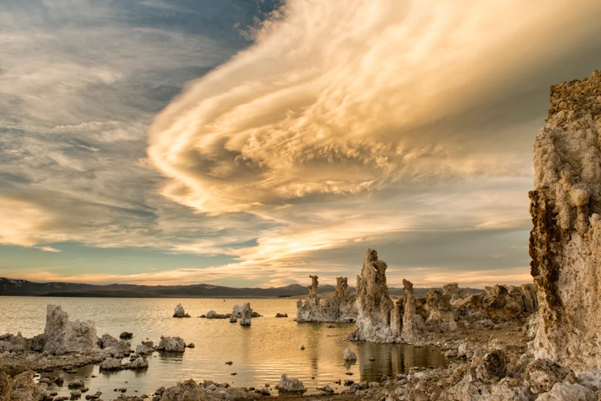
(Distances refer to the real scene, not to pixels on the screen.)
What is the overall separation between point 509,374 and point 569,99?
14539 mm

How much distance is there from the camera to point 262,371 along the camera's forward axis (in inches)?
1447

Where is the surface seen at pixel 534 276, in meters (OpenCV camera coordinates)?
(11.57, 3.75, 19.89)

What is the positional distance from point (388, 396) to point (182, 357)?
3116 centimetres

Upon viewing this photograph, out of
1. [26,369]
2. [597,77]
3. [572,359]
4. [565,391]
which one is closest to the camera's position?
[565,391]

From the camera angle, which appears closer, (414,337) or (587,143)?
(587,143)

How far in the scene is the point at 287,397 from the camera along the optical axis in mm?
26219

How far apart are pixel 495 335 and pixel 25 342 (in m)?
53.4

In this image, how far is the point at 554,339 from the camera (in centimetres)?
1811

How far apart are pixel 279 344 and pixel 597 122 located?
49.4 meters

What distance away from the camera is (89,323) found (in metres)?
47.7

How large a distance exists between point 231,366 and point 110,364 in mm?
11152

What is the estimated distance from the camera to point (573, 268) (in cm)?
1820

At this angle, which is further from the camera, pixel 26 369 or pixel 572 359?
pixel 26 369

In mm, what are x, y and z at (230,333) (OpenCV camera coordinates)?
(-13267, 25302, 76688)

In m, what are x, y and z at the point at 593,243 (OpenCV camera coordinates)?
(12.38, 1.81, 17.02)

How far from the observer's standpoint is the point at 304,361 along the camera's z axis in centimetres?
4181

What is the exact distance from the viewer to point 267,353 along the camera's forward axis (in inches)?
1921

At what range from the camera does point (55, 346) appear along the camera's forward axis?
4481 centimetres

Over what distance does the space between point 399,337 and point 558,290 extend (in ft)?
132

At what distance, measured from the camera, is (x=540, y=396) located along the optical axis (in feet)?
41.0

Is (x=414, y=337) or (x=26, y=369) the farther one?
(x=414, y=337)

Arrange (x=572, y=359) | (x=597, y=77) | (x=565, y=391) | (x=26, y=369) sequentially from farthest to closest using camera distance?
(x=26, y=369) > (x=597, y=77) > (x=572, y=359) > (x=565, y=391)
